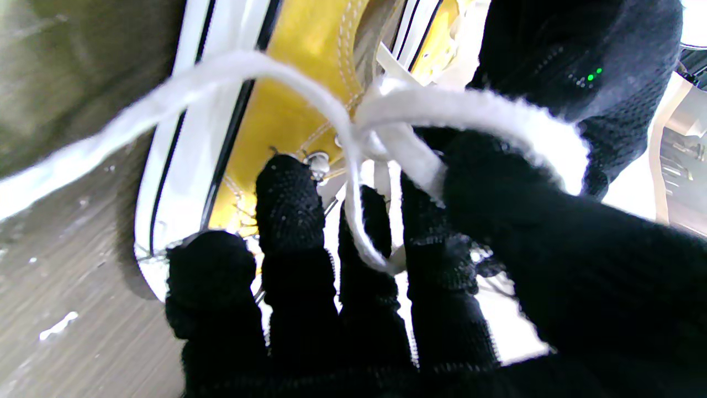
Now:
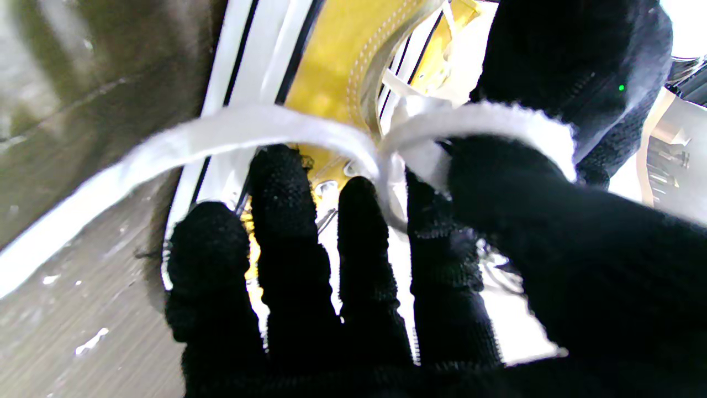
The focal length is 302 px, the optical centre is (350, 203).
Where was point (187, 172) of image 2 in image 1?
[158, 140]
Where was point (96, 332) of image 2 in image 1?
[64, 316]
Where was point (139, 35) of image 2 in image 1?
out of view
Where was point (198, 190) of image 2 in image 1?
[168, 165]
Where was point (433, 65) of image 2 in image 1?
[439, 43]
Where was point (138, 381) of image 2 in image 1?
[121, 369]
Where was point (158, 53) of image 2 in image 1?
out of view
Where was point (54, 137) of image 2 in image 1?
out of view
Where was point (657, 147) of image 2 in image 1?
[671, 138]
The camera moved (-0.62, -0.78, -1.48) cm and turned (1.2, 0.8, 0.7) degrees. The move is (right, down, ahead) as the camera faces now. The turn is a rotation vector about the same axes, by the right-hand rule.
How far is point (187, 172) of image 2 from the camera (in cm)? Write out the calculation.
In image 1: (158, 140)
Lens distortion: small
With the camera's turn undone = (158, 140) rotated by (-1.2, -0.8, -0.7) degrees = (152, 148)
Disparity in x = 152 - 187 = -35 px
Pixels from centre = 152 - 350 = -198 px
Depth = (focal length * move right - pixels from centre * move ahead) / disparity = (302 * (-0.62) - (-198) * (-1.48)) / (-35) = (-187.24 - 293.04) / (-35) = -480.28 / (-35) = 13.7 cm
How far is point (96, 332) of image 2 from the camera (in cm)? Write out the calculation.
In image 1: (64, 316)
Lens distortion: small
With the camera's turn undone = (64, 316) rotated by (-1.2, -0.8, -0.7) degrees = (55, 328)
Disparity in x = 55 - 96 = -41 px
Pixels from centre = 55 - 350 = -295 px
Depth = (focal length * move right - pixels from centre * move ahead) / disparity = (302 * (-0.62) - (-295) * (-1.48)) / (-41) = (-187.24 - 436.6) / (-41) = -623.84 / (-41) = 15.2 cm
